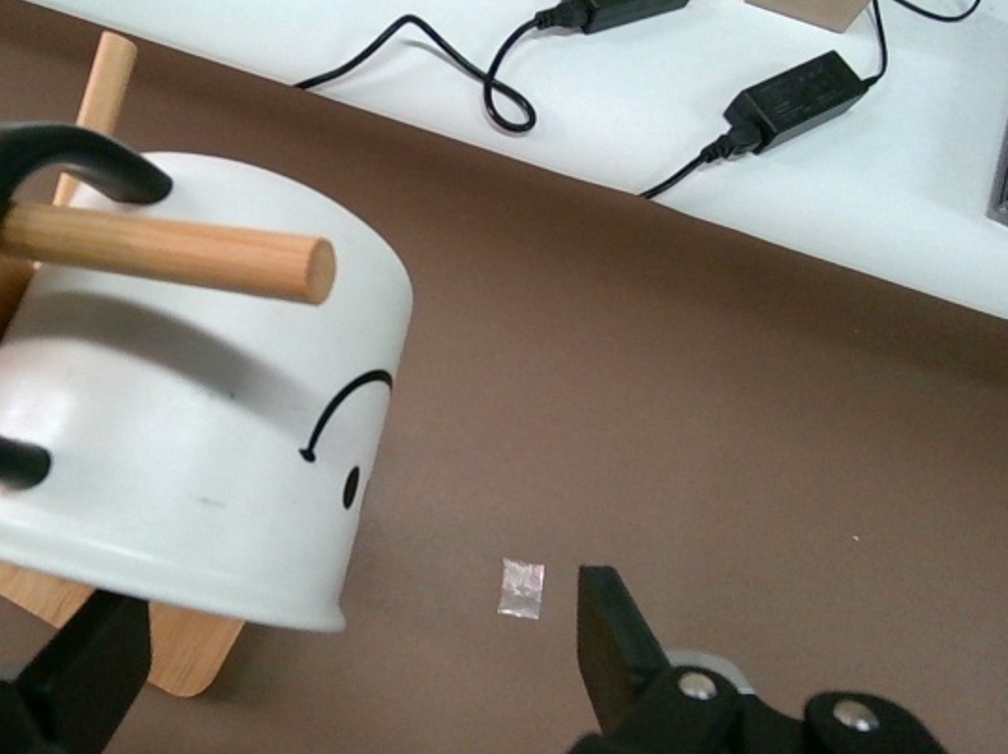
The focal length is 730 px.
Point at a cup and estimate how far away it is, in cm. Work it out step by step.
Location: (209, 421)
Edges: (117, 591), (217, 158)
Apparent size = √((217 - 117)² + (591 - 158)²) = 444 px
Real size ≈ 8.6 cm
Distance = focal length × real size / apparent size = 730 × 8.6 / 444 = 14.1 cm
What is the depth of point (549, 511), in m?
0.425
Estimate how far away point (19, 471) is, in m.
0.120
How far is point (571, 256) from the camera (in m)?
0.496
